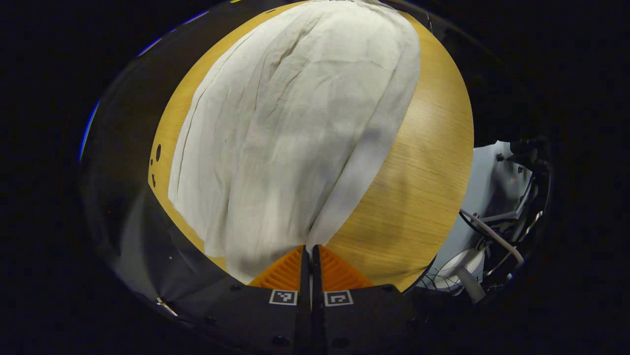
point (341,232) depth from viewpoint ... 5.4 in
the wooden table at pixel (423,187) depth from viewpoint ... 4.5 in
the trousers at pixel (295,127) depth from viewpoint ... 5.7 in
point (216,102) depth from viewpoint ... 7.4 in
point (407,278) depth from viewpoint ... 4.6 in
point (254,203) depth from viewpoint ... 6.1 in
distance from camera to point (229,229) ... 6.4 in
